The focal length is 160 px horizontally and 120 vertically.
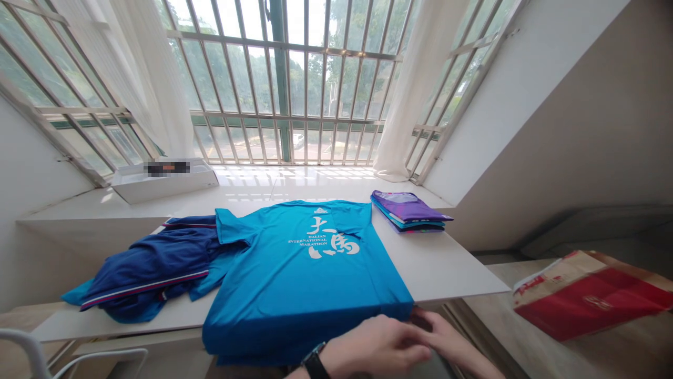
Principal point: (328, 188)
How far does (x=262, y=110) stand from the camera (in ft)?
3.349

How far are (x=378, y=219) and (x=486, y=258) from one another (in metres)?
1.326

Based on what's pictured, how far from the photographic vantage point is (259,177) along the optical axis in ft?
4.401

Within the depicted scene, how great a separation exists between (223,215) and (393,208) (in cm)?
53.0

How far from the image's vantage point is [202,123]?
974mm

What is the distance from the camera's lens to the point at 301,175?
1.318 meters

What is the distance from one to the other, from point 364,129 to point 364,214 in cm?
87.5

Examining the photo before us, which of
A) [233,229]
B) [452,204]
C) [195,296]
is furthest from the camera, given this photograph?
[452,204]

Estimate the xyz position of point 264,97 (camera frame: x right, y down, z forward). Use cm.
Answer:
(-39.8, -75.3, 102.0)

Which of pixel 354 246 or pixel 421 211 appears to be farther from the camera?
pixel 421 211

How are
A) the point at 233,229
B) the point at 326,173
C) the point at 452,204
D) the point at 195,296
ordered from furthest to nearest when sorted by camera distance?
the point at 326,173
the point at 452,204
the point at 233,229
the point at 195,296

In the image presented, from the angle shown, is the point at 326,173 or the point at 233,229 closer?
the point at 233,229

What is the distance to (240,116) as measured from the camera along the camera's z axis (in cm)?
100.3

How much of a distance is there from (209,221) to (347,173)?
920 mm

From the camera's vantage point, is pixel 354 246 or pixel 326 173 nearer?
pixel 354 246

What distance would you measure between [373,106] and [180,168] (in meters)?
1.488

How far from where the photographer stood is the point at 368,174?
3.931 ft

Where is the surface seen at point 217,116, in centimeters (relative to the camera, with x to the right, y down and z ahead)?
(-67.4, -58.5, 99.7)

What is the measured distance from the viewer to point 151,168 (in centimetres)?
83.5

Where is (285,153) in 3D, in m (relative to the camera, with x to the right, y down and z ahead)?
(-0.328, -0.360, 1.271)

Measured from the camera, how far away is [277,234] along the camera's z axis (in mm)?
492

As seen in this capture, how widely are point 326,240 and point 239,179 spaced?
1.156 metres

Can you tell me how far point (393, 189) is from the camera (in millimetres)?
1126
